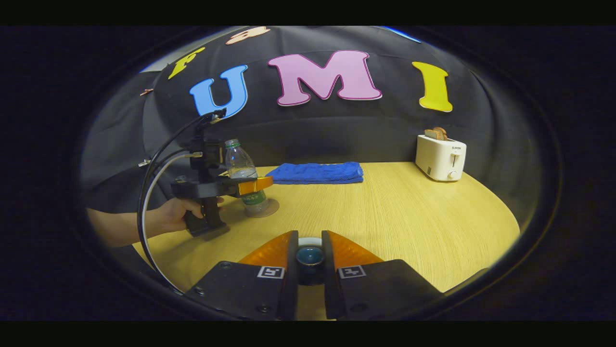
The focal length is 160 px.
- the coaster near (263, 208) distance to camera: 39.6 cm
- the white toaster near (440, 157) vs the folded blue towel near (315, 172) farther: the folded blue towel
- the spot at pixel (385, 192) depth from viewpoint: 42.2 cm
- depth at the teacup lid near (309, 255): 10.3 cm
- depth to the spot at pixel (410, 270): 5.7 cm
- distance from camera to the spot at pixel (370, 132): 56.7 cm
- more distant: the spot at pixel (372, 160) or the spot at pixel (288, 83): the spot at pixel (372, 160)
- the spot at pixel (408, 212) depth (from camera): 31.1 cm
